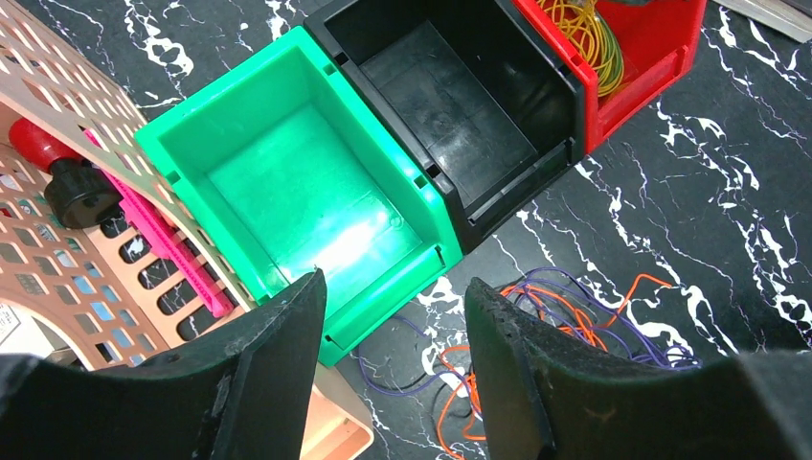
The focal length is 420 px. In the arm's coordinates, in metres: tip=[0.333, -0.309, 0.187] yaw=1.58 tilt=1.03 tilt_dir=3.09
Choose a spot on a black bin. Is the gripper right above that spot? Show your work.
Black bin: at (466, 85)
Spot straight below the gripper: (375, 289)
Error right in the image: about 0.076 m
Error up in the image: about 0.166 m
Image right, in the arm's axes = (cos(yaw), sin(yaw)) = (cos(1.58), sin(1.58)) = (-0.009, 1.000)
Image up, in the arm's axes = (-sin(yaw), cos(yaw)) = (-1.000, -0.009)
Move = error right * image right + error up * image up = 0.076 * (-0.009, 1.000) + 0.166 * (-1.000, -0.009) = (-0.167, 0.075) m
Goal = tip + move = (0.333, -0.309) + (-0.167, 0.075) = (0.166, -0.234) m
Distance to move = sqrt((-0.167)^2 + 0.075^2) = 0.183 m
Lined up (within 0.02 m)? 0.183 >= 0.02, so no
